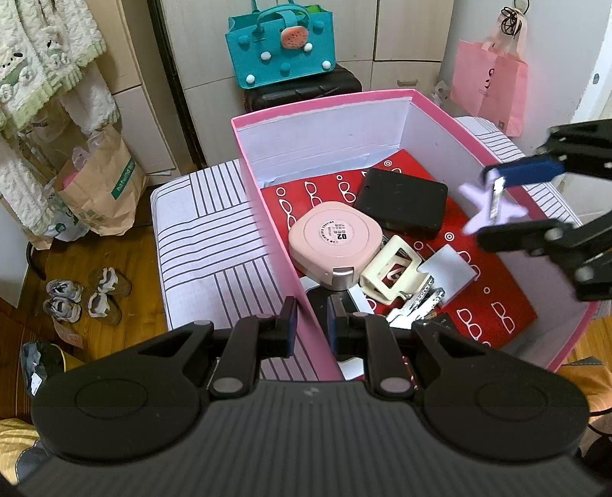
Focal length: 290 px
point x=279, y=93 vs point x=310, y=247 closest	point x=310, y=247
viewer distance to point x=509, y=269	0.229 meters
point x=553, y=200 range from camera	0.342 meters
